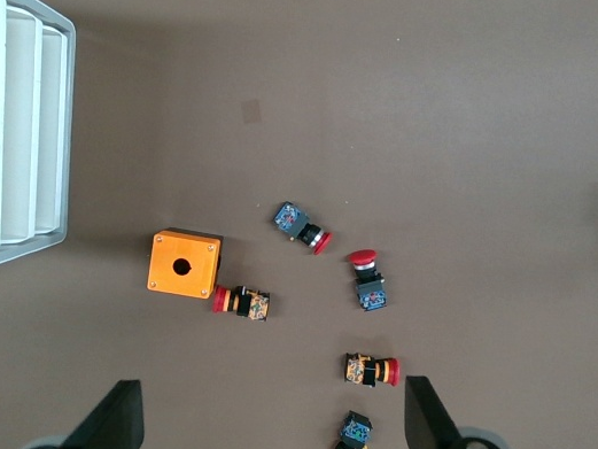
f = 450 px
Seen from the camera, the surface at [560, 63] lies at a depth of 0.59 m.
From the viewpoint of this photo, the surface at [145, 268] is 0.61 m away.
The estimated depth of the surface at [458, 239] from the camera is 0.62 m.
